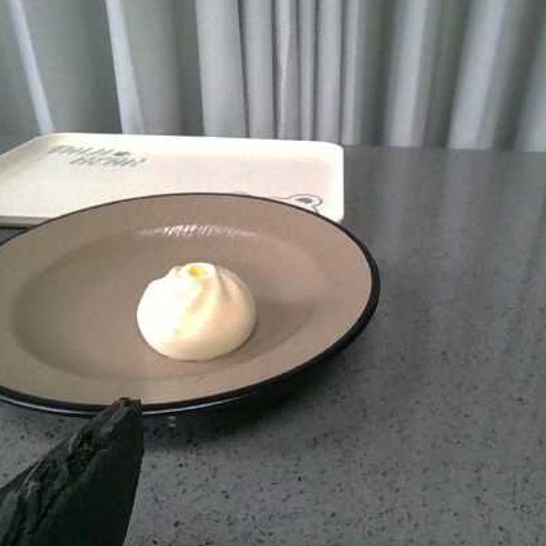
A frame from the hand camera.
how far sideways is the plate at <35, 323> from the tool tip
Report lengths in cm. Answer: Left: 15.0 cm.
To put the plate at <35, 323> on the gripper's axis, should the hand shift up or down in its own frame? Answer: Down.
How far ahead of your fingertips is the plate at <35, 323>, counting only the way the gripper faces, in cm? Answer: 15.6 cm.
